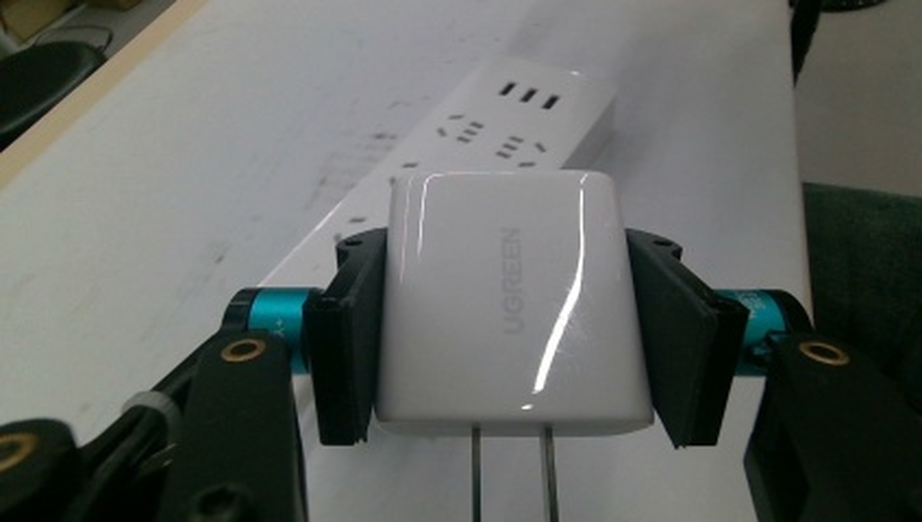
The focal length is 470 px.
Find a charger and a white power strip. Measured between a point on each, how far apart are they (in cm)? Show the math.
Charger: pixel (514, 355), depth ~ 8.2 cm
White power strip: pixel (522, 118), depth ~ 25.7 cm
Offset in the image plane ~ 9.7 cm
Depth offset = 25.7 - 8.2 = 17.5 cm
Total distance = sqrt(offset in the image plane**2 + depth offset**2) = sqrt(9.7**2 + 17.5**2) = 20.0 cm
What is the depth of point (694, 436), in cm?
7.3
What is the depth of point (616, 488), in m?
0.178
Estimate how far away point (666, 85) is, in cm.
30.1
